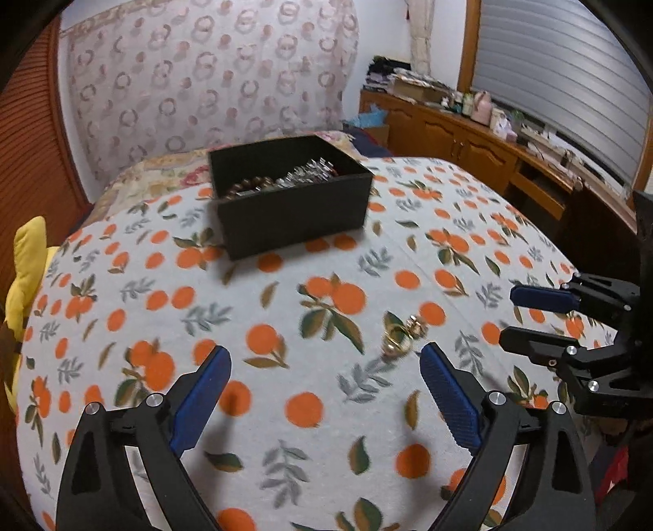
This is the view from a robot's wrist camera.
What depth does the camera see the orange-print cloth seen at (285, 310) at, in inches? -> Maybe 6.6 inches.
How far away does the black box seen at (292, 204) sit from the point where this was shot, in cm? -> The camera is 18.1 centimetres from the black box seen at (292, 204).
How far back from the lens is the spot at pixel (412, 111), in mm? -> Its depth is about 1410 millimetres.
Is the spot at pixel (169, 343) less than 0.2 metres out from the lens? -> yes
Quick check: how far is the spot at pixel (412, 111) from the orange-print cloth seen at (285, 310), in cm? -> Roughly 183.2 centimetres.
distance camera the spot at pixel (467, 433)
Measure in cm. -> Close to 6.0 centimetres.
